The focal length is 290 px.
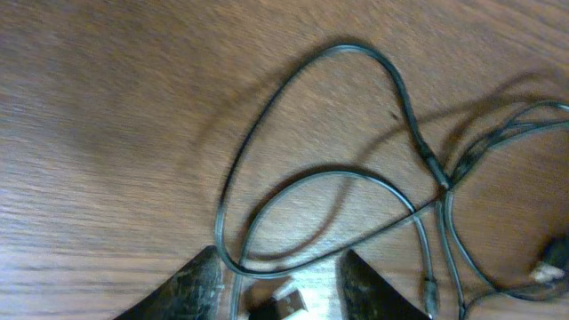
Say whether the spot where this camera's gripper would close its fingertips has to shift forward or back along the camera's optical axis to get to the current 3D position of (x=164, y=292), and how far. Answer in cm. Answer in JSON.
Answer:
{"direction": "back", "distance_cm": 3.2}

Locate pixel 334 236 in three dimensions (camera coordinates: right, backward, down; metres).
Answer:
(0.025, -0.147, 0.038)

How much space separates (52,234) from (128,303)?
44mm

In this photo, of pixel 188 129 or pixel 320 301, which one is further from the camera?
pixel 320 301

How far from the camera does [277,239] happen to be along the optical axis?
13.9 centimetres

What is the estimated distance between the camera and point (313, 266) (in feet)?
0.48

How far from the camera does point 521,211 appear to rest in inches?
7.02

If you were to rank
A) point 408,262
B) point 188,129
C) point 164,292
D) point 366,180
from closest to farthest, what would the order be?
1. point 164,292
2. point 188,129
3. point 366,180
4. point 408,262

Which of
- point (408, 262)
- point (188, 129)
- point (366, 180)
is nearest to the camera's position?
point (188, 129)

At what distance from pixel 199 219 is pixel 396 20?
0.406ft

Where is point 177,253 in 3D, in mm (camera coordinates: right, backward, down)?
(-48, -127, 41)

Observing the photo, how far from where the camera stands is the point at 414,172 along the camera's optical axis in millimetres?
150

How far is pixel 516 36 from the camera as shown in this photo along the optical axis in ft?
0.48

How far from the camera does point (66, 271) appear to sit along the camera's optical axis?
0.12 meters

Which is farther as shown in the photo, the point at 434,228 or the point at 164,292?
the point at 434,228

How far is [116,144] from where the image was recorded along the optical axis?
110 millimetres

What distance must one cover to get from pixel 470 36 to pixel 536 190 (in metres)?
0.11

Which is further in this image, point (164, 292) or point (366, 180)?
point (366, 180)

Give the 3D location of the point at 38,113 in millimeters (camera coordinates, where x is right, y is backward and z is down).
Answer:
(-88, -101, -17)

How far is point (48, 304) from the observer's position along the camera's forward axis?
0.12 metres

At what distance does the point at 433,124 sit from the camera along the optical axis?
5.75 inches

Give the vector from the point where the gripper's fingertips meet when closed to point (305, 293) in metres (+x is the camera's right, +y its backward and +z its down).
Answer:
(0.011, -0.055, 0.036)

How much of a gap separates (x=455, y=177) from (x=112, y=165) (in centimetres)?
16.6

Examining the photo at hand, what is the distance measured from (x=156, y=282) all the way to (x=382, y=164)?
0.12 meters

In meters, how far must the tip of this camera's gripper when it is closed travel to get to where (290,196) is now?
0.04

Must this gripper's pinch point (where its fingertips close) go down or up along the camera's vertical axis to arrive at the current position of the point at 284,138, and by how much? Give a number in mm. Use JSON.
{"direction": "up", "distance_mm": 43}

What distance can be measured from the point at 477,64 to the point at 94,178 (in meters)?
0.18
